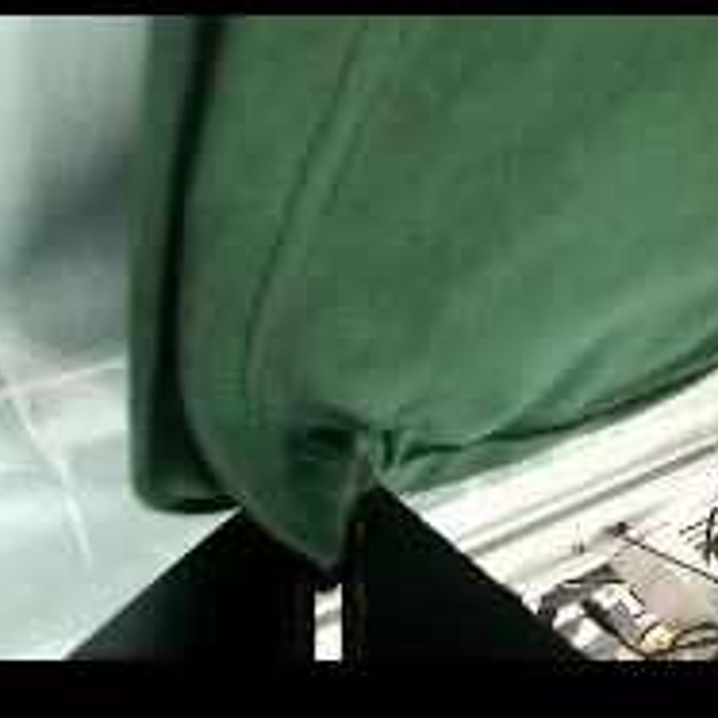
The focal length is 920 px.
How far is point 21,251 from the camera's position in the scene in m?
0.093

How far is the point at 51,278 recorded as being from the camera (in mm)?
99

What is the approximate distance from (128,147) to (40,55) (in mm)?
14

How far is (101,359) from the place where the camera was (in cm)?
11.6

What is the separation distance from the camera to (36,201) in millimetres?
88

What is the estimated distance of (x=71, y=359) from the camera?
0.114 meters

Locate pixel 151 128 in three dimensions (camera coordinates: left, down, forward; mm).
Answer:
(19, -22, 86)

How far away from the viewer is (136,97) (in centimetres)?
8.2

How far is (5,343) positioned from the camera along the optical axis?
106 millimetres

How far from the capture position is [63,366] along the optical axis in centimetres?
11.5

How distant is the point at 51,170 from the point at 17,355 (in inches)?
1.21

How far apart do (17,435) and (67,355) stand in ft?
0.063

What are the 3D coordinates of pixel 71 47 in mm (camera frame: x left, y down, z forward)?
(24, -26, 75)

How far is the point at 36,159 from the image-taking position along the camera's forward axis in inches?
3.30

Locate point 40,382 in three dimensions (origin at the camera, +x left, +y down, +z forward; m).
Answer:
(0.040, 0.003, 0.115)
